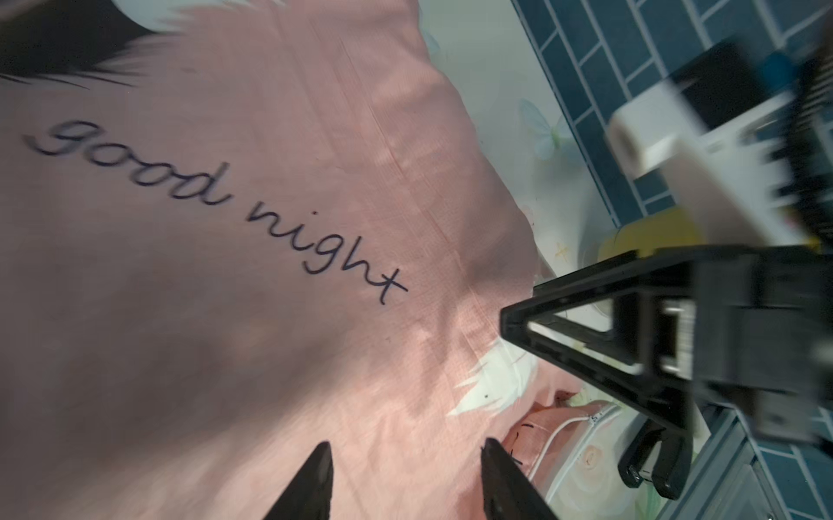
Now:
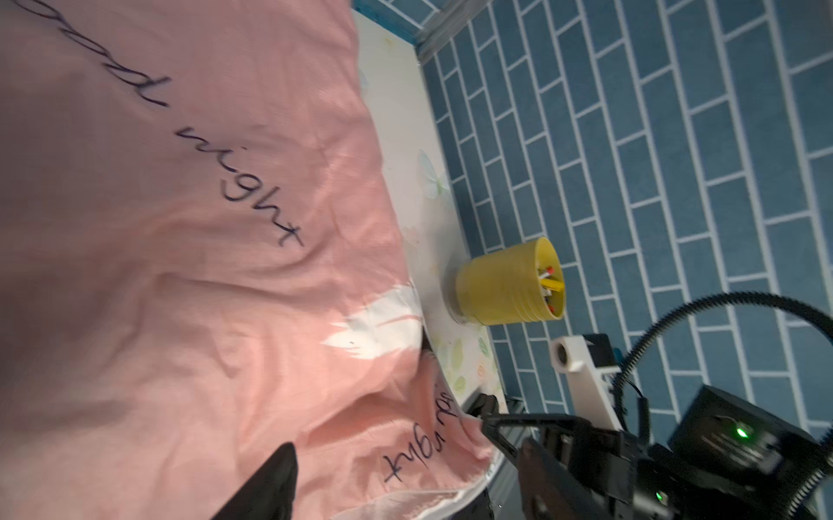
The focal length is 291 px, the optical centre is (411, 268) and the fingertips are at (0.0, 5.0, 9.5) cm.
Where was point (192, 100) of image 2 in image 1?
[255, 170]
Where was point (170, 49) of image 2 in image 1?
[222, 126]
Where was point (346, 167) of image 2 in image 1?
[433, 165]
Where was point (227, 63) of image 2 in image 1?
[279, 106]
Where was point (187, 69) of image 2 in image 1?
[243, 139]
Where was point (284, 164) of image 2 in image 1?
[361, 203]
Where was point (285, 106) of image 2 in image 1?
[348, 125]
